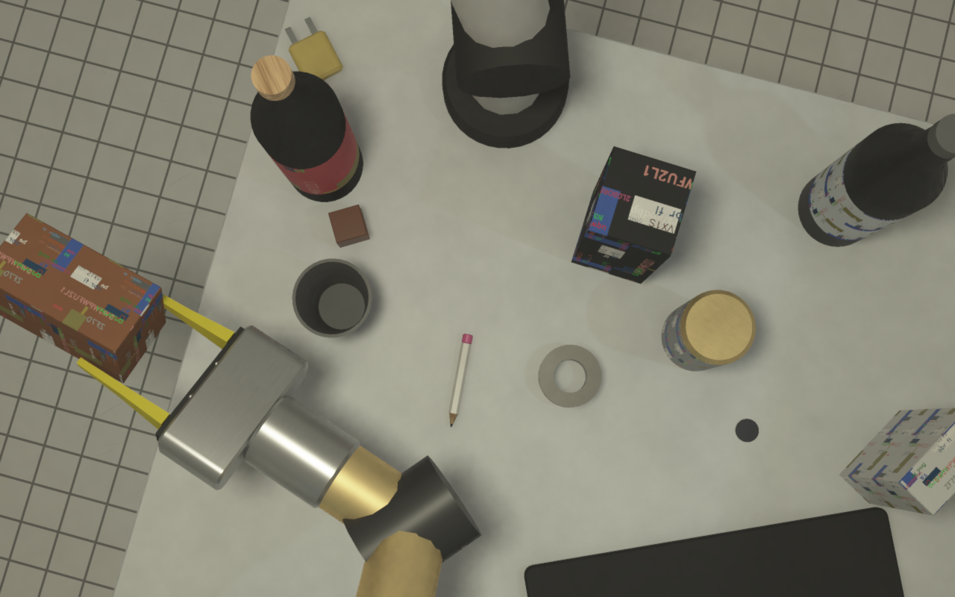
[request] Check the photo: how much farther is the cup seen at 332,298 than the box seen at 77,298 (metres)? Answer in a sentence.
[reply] The front-to-back separation from the box seen at 77,298 back to the cup seen at 332,298 is 0.221 m.
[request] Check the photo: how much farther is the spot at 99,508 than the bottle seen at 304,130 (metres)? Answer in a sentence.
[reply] The front-to-back separation from the bottle seen at 304,130 back to the spot at 99,508 is 0.865 m.
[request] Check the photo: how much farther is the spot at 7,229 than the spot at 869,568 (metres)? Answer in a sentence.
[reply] The front-to-back separation from the spot at 869,568 back to the spot at 7,229 is 0.752 m.
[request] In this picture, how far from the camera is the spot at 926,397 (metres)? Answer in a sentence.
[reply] The photo places the spot at 926,397 at a depth of 1.159 m.
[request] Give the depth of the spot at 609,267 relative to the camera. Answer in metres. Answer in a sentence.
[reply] Along the camera's viewing axis, the spot at 609,267 is 1.132 m out.
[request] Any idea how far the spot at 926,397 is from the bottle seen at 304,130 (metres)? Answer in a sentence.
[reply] The spot at 926,397 and the bottle seen at 304,130 sit about 0.647 m from each other.
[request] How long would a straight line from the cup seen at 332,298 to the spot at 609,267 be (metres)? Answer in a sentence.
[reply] The spot at 609,267 lies at a distance from the cup seen at 332,298 of about 0.271 m.
